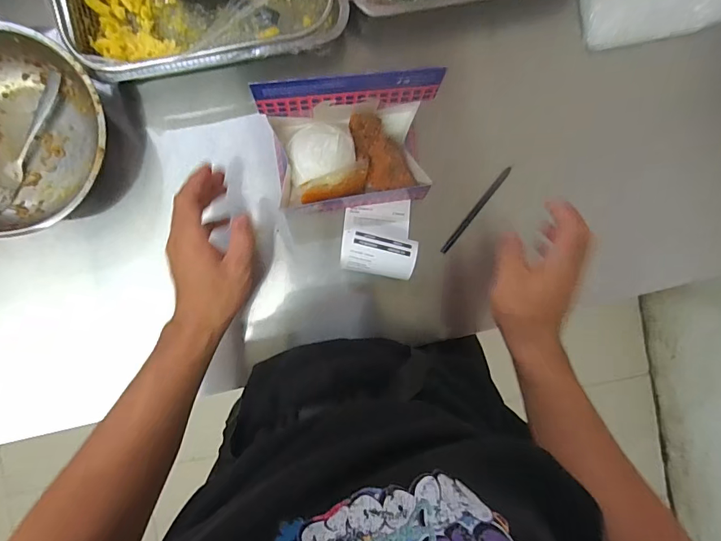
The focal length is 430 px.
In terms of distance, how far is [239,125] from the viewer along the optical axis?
0.570 meters

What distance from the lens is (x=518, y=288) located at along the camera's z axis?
1.392ft

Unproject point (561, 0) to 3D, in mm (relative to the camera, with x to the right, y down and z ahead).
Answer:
(250, -336, 533)

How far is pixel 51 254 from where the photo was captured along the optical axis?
526mm

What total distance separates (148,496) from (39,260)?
340mm

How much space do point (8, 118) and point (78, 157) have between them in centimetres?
9.1

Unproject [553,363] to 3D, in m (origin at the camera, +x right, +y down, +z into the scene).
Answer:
(0.178, 0.086, 0.402)

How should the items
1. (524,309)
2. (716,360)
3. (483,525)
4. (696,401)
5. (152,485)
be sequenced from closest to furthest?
1. (483,525)
2. (152,485)
3. (524,309)
4. (716,360)
5. (696,401)

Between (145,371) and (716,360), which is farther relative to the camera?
(716,360)

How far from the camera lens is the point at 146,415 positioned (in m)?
0.363

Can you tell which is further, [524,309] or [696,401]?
[696,401]

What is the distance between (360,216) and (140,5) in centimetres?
35.9

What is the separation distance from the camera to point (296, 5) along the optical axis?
1.670 ft

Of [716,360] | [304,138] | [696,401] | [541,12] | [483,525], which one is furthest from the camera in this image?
[696,401]

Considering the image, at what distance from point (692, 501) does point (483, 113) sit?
1402 mm

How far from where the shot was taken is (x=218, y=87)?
56.4 centimetres

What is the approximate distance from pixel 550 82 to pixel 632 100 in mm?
124

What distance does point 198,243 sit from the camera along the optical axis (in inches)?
15.60

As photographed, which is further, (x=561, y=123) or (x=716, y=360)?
(x=716, y=360)

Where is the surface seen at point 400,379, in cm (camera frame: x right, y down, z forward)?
(3.2, 8.8, 35.3)

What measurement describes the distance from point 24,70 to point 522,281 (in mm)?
600

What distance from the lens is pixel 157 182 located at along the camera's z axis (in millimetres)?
548

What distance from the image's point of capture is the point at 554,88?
0.574 meters
